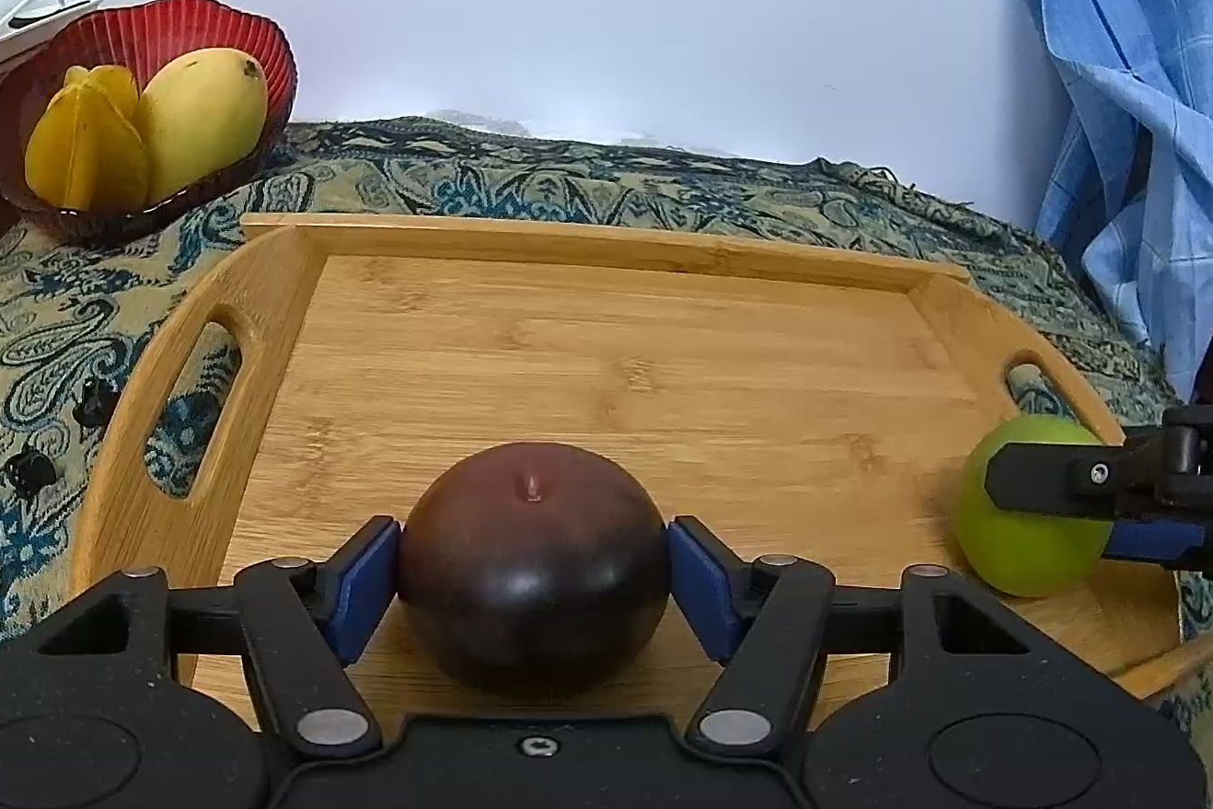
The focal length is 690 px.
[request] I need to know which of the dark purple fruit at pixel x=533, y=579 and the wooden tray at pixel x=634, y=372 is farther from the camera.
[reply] the wooden tray
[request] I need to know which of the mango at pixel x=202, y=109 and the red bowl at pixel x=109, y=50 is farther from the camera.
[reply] the red bowl
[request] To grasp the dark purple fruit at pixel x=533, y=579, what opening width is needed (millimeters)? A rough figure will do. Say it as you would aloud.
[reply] fifty-six millimetres
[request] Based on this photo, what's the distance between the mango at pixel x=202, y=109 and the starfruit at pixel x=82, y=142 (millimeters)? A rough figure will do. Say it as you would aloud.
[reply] seventy-one millimetres
